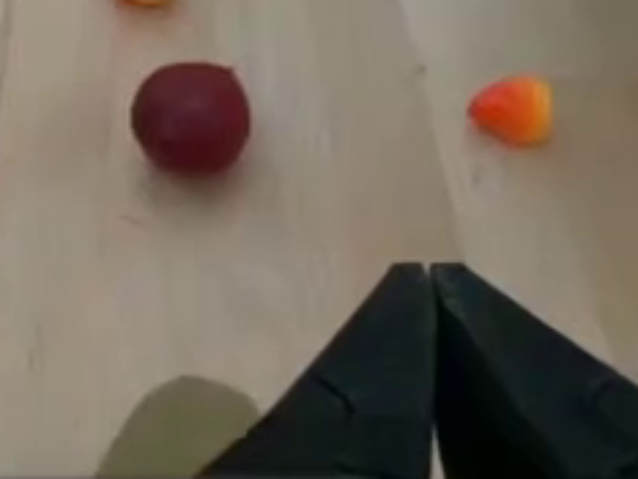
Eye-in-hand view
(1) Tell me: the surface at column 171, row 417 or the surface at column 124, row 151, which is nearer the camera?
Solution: surface at column 171, row 417
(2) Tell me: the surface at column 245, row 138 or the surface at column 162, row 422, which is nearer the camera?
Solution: surface at column 162, row 422
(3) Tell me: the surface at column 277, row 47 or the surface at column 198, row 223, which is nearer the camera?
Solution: surface at column 198, row 223
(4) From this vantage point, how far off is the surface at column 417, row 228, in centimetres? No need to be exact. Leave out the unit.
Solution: 36
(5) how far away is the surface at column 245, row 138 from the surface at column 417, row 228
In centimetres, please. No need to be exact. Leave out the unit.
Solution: 8
